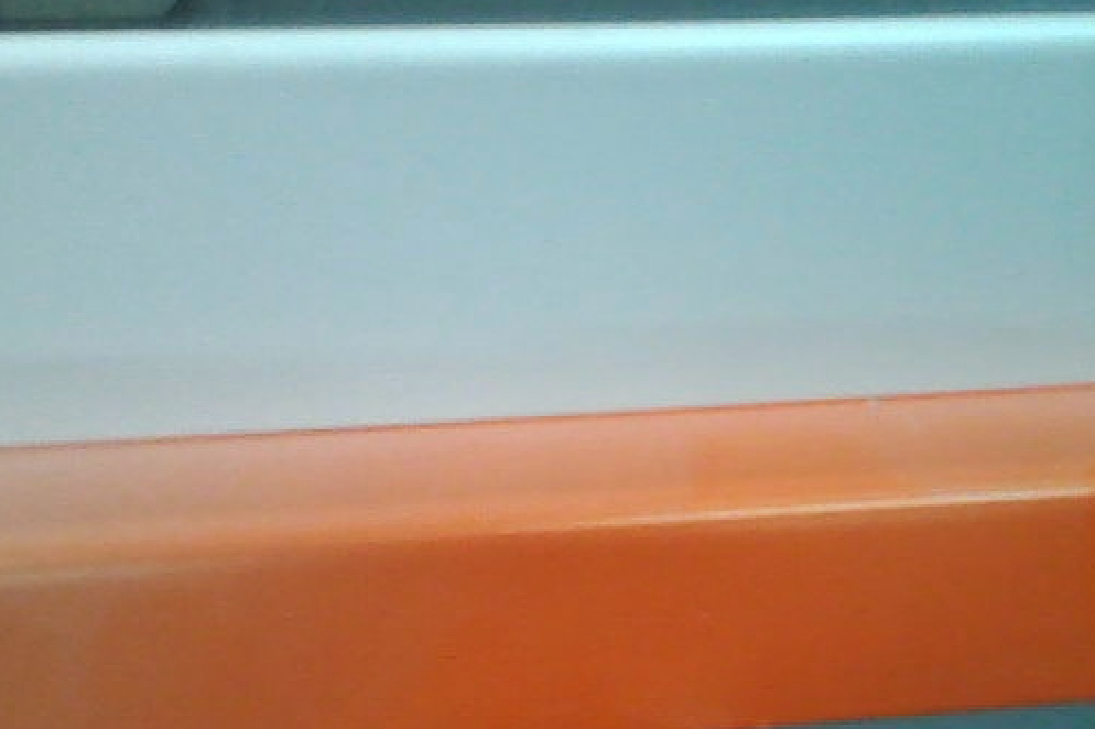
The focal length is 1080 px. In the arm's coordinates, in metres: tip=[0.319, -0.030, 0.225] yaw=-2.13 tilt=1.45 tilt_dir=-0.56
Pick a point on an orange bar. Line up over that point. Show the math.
Orange bar: pixel (651, 597)
Spot straight below the gripper: (627, 708)
Offset right in the image ≈ 0.001 m
Offset up in the image ≈ -0.021 m (as if seen from straight overhead; perspective puts the point's pixel above the landing spot)
Image right, in the arm's axes = (cos(yaw), sin(yaw)) = (cos(-2.13), sin(-2.13)) = (-0.531, -0.848)
Image up, in the arm's axes = (-sin(yaw), cos(yaw)) = (0.848, -0.531)
Move = offset right · image right + offset up · image up = 0.001 · (-0.531, -0.848) + (-0.021) · (0.848, -0.531) = (-0.018, 0.010) m
Target = tip + move = (0.319, -0.030) + (-0.018, 0.010) = (0.301, -0.020) m
Distance to move = √((-0.018)² + 0.010²) = 0.021 m
Lined up already (within 0.02 m)? 0.021 ≥ 0.02, so no
